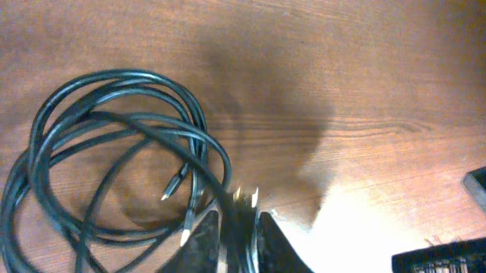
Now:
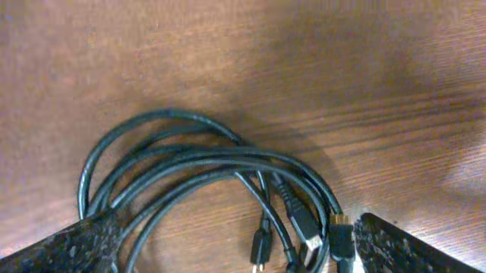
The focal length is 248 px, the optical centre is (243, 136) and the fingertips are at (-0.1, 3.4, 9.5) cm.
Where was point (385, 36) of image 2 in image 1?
[273, 76]
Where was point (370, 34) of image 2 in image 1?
[264, 73]
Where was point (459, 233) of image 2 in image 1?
[303, 205]
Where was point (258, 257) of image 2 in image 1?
[169, 191]
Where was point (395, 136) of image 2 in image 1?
[272, 139]
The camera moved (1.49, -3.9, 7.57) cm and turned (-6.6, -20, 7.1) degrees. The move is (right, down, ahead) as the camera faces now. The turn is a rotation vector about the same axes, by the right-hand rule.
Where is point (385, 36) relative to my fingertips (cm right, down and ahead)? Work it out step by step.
In image 1: (273, 76)
Lens distortion: small, but the shift is too small to rely on once the turn is undone
Depth ≈ 19.1 cm
Right of the camera ≈ 11.1 cm
Down from the camera ≈ -7.9 cm
Offset = (right, down, depth) − fingertips = (11.1, -7.9, 19.1) − (-0.1, 3.4, 9.5) = (11.2, -11.3, 9.6) cm
Between the fingers? no
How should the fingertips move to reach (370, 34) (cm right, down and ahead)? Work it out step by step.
In image 1: (264, 73)
Lens distortion: small, but the shift is too small to rely on once the turn is undone
Depth ≈ 18.9 cm
Right of the camera ≈ 9.8 cm
Down from the camera ≈ -7.9 cm
Offset = (right, down, depth) − fingertips = (9.8, -7.9, 18.9) − (-0.1, 3.4, 9.5) = (9.9, -11.3, 9.4) cm
Between the fingers? no
